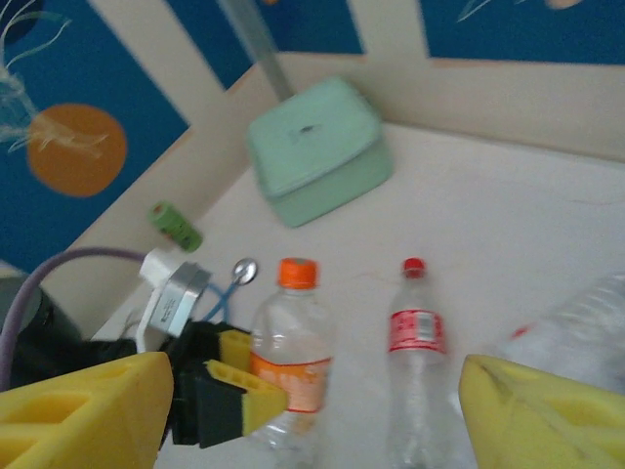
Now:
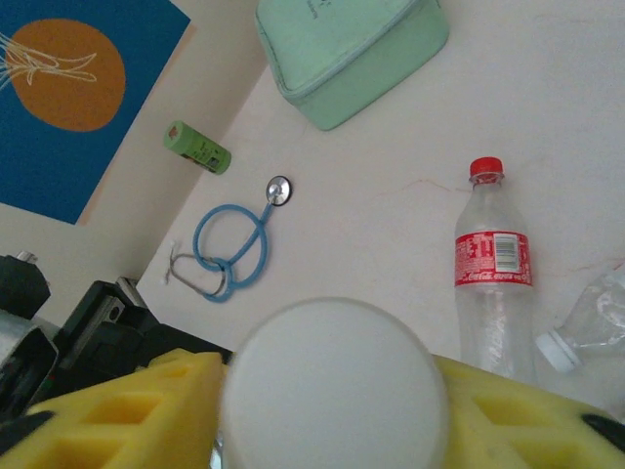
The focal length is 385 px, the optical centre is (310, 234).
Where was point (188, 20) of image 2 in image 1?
[189, 125]
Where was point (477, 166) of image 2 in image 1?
[407, 264]
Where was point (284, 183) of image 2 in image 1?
[251, 264]
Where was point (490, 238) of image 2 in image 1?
[414, 315]
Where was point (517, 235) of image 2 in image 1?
[433, 314]
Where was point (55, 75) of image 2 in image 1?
[66, 146]
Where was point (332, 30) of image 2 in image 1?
[307, 153]
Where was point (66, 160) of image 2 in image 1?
[51, 218]
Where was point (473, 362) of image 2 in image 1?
[400, 413]
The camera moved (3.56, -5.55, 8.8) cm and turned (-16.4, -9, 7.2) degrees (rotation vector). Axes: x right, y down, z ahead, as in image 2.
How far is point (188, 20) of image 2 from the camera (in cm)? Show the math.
Match in image 1: (189, 125)
Lens distortion: small
Without the rotation = (189, 125) rotated by (16.4, 9, -7.2) degrees = (221, 14)
Disparity in x = 221 - 188 = 33 px
Pixels from centre = 221 - 310 = -89 px
Depth = (focal length * move right - pixels from centre * move ahead) / disparity = (385 * 3.56 - (-89) * 8.8) / 33 = (1370.6 - (-783.2)) / 33 = 2153.8 / 33 = 65.3 cm
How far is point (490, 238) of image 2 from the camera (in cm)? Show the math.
Match in image 1: (414, 315)
Lens distortion: small
Without the rotation = (414, 315) rotated by (16.4, 9, -7.2) degrees = (483, 187)
Disparity in y = 187 - 238 = -51 px
Pixels from centre = 187 - 234 = -47 px
Depth = (focal length * move down - pixels from centre * move ahead) / disparity = (385 * (-5.55) - (-47) * 8.8) / (-51) = (-2136.75 - (-413.6)) / (-51) = -1723.15 / (-51) = 33.8 cm
